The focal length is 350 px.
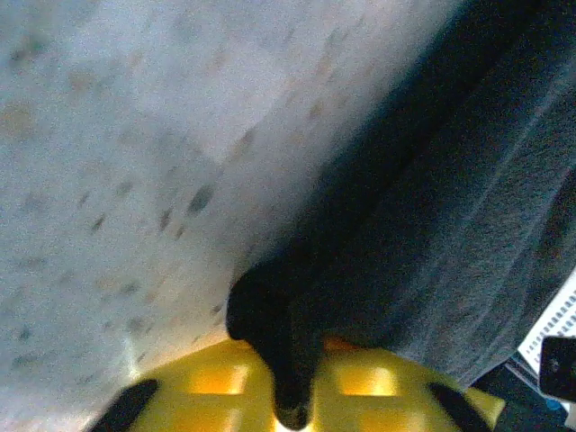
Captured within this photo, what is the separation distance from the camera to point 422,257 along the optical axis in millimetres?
93

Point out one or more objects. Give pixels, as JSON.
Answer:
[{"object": "black cloth", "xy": [297, 360]}]

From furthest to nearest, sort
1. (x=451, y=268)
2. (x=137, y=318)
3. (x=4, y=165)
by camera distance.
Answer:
1. (x=451, y=268)
2. (x=137, y=318)
3. (x=4, y=165)

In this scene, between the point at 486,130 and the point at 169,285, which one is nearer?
the point at 169,285

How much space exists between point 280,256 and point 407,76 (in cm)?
4.8

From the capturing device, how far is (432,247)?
0.092 m

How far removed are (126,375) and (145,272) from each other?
28 millimetres

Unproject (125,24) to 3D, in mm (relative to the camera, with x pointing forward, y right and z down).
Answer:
(39, -18, -21)

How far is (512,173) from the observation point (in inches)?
4.87

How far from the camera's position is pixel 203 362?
7.0 cm

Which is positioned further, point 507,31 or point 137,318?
point 507,31

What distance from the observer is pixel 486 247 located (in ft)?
0.451

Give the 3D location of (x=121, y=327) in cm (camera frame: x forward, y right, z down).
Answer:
(6.3, -3.0, 2.0)

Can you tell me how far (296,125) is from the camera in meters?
0.061

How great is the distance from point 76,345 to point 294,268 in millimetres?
49

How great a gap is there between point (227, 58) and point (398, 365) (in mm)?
63

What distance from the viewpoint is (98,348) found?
0.204 feet

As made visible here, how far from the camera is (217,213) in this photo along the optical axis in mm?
61
